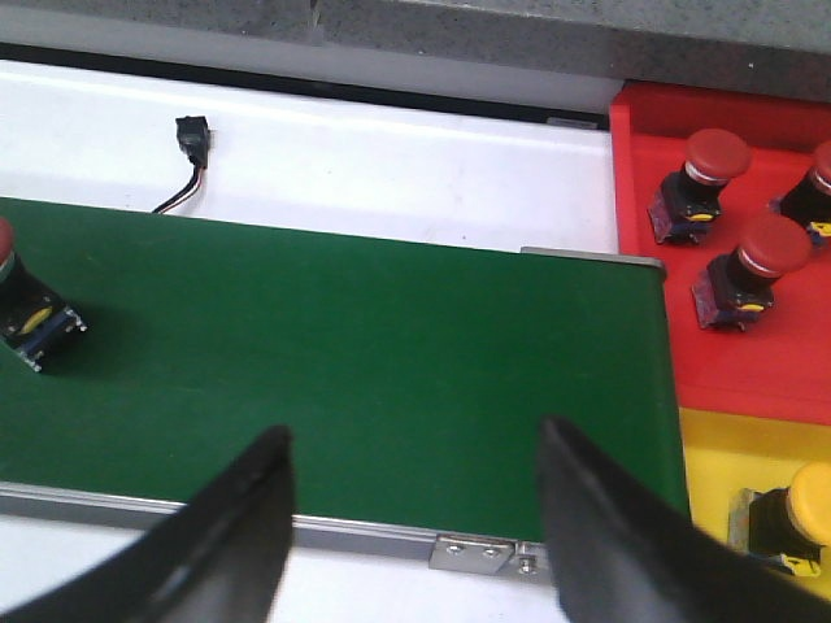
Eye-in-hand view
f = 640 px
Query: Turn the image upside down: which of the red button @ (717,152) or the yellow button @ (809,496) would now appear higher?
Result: the yellow button
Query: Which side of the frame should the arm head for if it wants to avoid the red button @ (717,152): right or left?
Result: left
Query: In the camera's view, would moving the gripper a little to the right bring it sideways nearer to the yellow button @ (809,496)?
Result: yes
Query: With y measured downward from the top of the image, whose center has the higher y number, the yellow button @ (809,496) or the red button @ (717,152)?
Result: the yellow button
